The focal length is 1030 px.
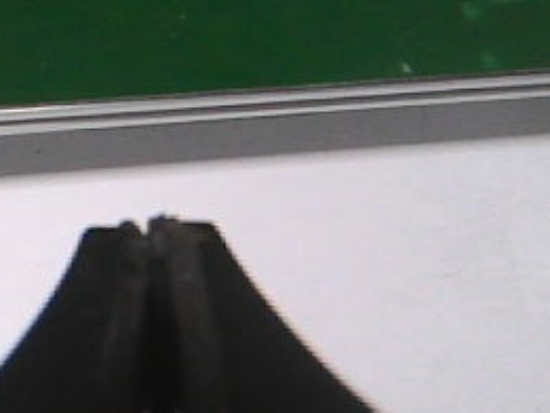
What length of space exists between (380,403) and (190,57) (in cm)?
13.0

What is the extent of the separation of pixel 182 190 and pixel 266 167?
0.099ft

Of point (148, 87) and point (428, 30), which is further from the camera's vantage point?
point (428, 30)

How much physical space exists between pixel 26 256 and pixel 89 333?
237 millimetres

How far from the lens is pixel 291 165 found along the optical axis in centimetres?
35.2

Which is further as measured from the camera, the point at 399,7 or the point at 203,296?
the point at 399,7

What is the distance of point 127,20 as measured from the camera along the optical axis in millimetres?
272

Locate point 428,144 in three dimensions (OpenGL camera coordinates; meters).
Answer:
(0.053, 0.022, -0.369)

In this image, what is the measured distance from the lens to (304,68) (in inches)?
11.17

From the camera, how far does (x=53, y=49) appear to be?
0.264m

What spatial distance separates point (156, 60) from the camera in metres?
0.272

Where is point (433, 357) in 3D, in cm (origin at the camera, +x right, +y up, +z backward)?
(4.9, -4.7, -35.0)

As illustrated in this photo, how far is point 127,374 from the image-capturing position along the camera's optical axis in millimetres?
88

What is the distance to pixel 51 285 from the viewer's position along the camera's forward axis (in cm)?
32.0

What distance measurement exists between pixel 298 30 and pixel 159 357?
193 millimetres

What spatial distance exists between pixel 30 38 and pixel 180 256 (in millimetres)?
172

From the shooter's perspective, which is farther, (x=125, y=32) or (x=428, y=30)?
(x=428, y=30)

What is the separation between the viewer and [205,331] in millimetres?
92

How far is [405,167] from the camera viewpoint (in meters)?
0.364

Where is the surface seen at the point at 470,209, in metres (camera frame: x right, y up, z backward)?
(0.066, 0.000, -0.367)

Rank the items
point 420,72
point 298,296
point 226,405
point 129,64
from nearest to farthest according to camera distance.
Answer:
1. point 226,405
2. point 129,64
3. point 420,72
4. point 298,296

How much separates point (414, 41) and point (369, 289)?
9.1cm

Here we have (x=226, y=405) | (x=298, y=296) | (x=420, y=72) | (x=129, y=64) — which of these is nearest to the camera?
(x=226, y=405)
